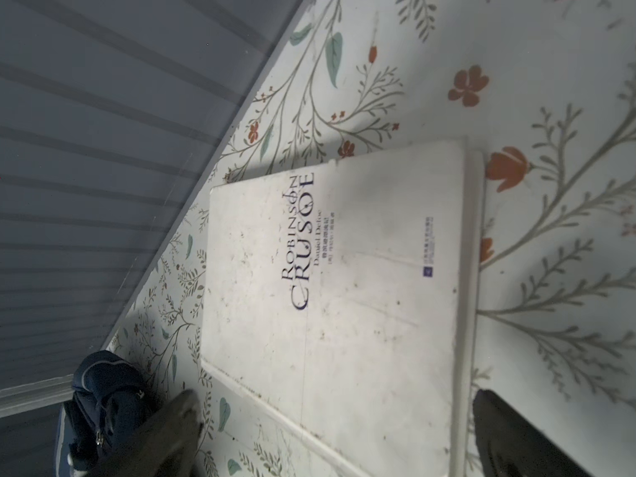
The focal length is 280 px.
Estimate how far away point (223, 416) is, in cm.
25.2
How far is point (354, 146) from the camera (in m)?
0.17
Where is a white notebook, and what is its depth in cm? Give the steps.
Pixel: (341, 315)
Edge pixels: (330, 462), (348, 158)
Size in the image = √((348 - 330)² + (462 - 158)²) = 305 px
Real size ≈ 14.7 cm
Depth = focal length · real size / size in the image = 280 · 14.7 / 305 = 13.5 cm
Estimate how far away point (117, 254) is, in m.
0.42
